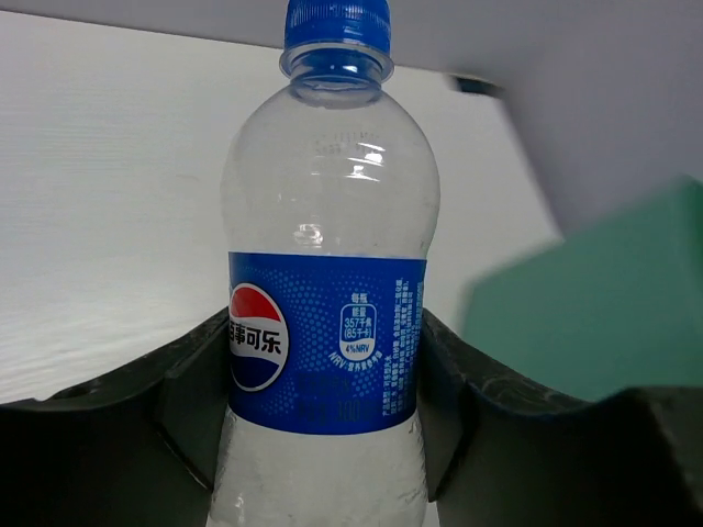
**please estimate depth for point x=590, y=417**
42 mm, roughly.

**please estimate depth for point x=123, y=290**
352 mm, roughly.

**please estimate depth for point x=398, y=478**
110 mm, roughly.

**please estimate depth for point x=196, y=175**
422 mm, roughly.

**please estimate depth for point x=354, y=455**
104 mm, roughly.

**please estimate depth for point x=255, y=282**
104 mm, roughly.

